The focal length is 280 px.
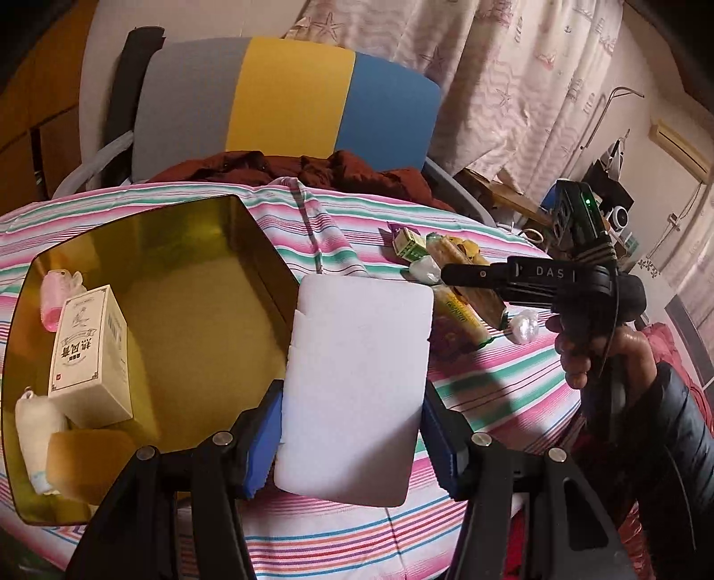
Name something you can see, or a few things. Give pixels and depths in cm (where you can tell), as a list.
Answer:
- cream carton [89, 357]
- tan sponge [85, 464]
- gold tin box [250, 241]: 26.6 cm
- white roll [36, 428]
- white foam block [357, 384]: 10.4 cm

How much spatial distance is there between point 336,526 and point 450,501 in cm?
9.4

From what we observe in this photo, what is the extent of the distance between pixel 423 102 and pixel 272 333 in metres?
1.062

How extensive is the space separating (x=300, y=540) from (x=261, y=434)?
12.4 centimetres

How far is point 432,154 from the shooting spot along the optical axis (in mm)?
1011

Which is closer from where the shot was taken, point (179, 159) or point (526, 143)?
point (179, 159)

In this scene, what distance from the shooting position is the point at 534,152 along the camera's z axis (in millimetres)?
1069

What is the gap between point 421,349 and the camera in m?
0.107

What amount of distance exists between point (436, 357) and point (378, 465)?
0.194 meters

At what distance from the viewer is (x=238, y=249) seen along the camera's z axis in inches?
11.53

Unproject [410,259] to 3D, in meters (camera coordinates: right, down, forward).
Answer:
(0.082, -0.072, 0.367)

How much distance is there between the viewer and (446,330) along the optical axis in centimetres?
27.3

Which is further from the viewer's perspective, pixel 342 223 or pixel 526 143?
pixel 526 143

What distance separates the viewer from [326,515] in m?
0.149

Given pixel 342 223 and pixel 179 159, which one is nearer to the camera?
pixel 342 223

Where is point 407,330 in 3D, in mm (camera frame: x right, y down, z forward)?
(23, 7, 108)

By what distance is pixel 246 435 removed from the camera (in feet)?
0.251

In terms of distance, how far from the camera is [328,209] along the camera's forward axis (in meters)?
0.418
